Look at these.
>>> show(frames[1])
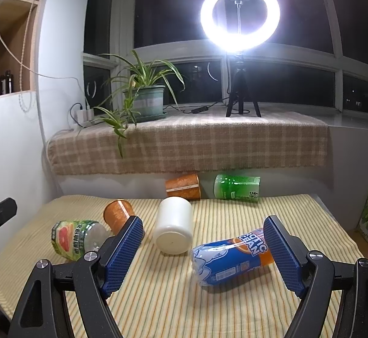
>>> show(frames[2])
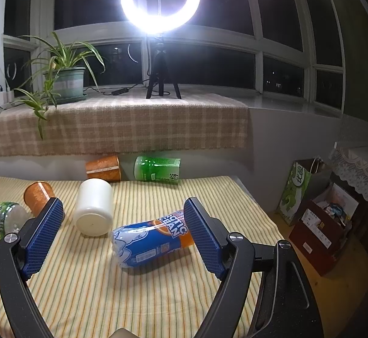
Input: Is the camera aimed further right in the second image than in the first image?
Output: yes
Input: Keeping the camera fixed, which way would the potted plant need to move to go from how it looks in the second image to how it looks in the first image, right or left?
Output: right
